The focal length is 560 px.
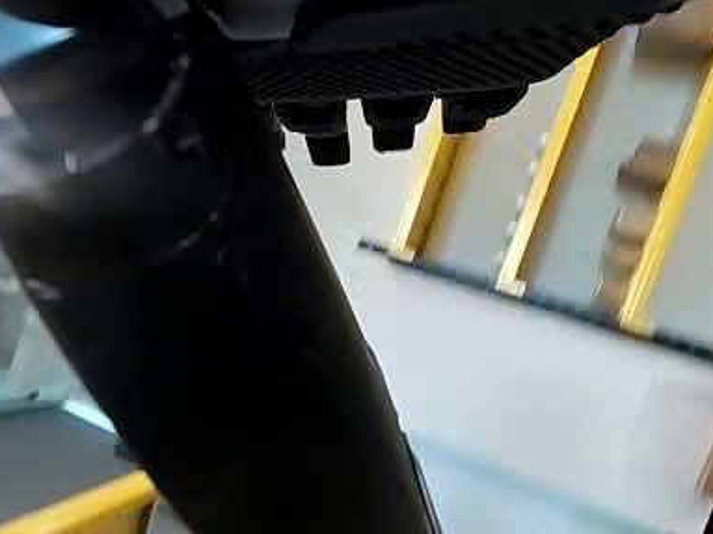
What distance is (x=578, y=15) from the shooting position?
0.059 m

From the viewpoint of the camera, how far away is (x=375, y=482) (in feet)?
0.232

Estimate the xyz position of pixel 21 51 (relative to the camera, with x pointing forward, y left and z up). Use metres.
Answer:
(0.048, 0.028, 0.018)

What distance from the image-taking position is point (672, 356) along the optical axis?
61.63 inches

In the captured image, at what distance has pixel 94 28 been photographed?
0.155 ft

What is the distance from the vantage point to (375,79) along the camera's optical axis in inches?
3.03

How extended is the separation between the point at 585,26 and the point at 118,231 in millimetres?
52

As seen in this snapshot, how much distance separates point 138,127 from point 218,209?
0.033 ft

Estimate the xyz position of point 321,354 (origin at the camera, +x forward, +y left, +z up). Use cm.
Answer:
(6.3, 0.4, -1.0)

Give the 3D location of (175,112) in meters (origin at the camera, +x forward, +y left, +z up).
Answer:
(0.051, 0.016, 0.014)

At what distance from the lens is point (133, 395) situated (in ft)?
0.195

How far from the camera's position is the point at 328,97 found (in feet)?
0.279

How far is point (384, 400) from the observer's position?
0.072 meters

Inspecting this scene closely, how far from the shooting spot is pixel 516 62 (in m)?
0.072

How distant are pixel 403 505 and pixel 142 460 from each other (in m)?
0.035

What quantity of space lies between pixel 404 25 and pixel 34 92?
0.118ft

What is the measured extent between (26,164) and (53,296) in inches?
0.51
